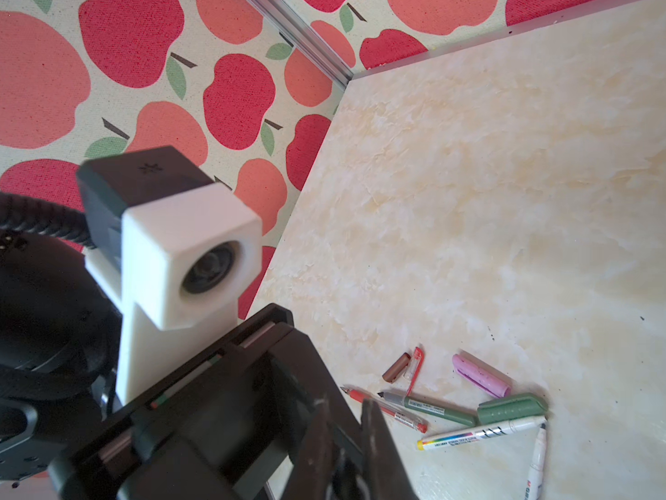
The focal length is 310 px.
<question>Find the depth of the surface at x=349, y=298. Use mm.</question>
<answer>483 mm</answer>
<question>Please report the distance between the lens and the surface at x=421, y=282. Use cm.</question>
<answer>39.1 cm</answer>
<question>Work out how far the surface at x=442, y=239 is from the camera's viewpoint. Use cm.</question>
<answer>38.7 cm</answer>
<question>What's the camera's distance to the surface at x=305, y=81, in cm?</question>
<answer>73.4 cm</answer>
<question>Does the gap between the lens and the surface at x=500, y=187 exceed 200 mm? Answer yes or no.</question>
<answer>Yes</answer>
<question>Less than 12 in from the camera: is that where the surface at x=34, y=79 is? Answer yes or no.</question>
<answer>No</answer>
